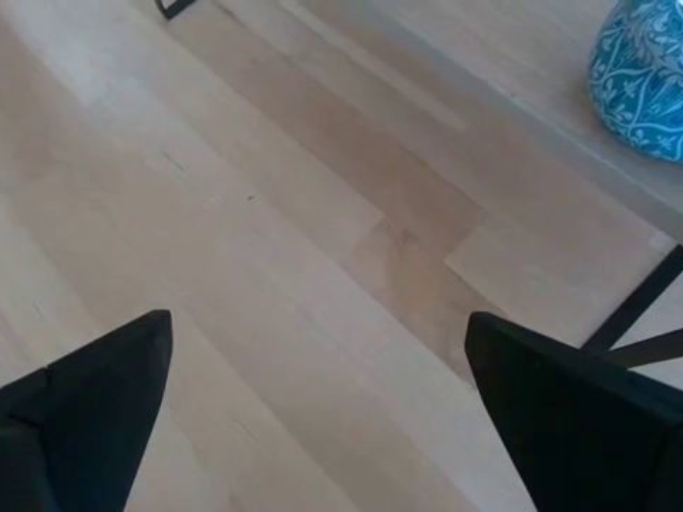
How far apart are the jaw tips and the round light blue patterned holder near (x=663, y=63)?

About 112 millimetres.

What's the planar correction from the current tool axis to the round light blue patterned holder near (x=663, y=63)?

Right by 88 millimetres / up by 61 millimetres.

